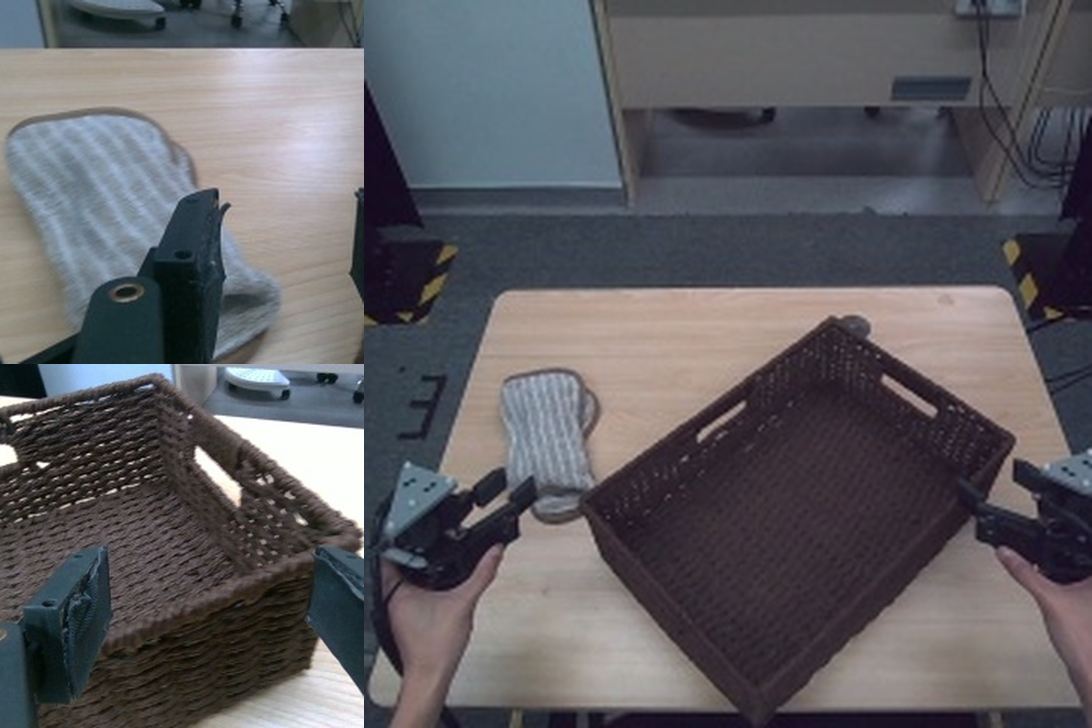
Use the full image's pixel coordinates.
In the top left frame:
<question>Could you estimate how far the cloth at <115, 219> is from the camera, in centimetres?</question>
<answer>~23.9 cm</answer>
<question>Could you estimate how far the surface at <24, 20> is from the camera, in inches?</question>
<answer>~57.2 in</answer>
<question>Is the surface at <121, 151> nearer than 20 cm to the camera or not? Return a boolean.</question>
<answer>False</answer>
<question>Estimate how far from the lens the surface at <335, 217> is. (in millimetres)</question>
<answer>~311 mm</answer>
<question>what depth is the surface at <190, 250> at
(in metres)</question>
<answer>~0.076 m</answer>
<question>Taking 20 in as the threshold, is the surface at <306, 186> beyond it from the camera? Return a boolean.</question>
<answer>False</answer>
